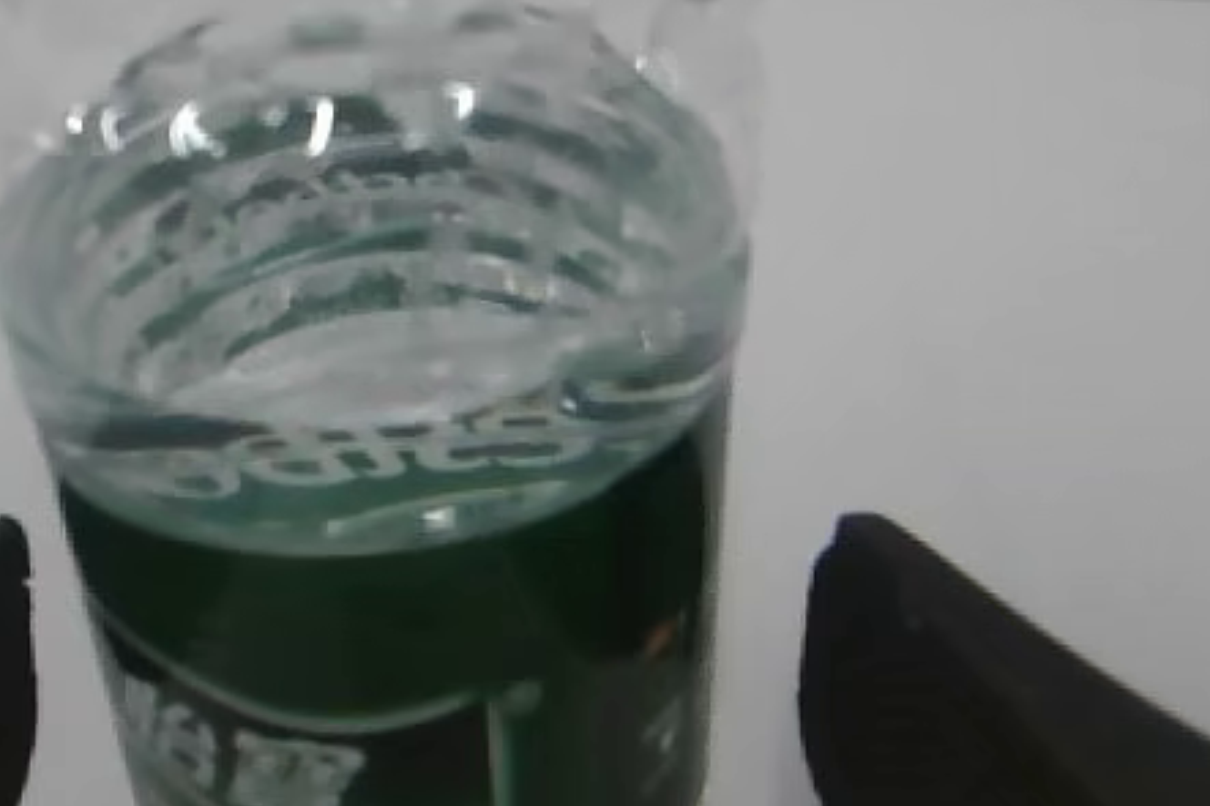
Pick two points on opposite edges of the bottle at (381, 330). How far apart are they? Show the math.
Actual size: about 13.3 cm
Edge pixels: (6, 330), (738, 330)
Apparent size = 738 - 6 = 732 px
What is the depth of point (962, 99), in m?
0.304
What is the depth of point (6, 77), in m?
0.328
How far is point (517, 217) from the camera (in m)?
0.271
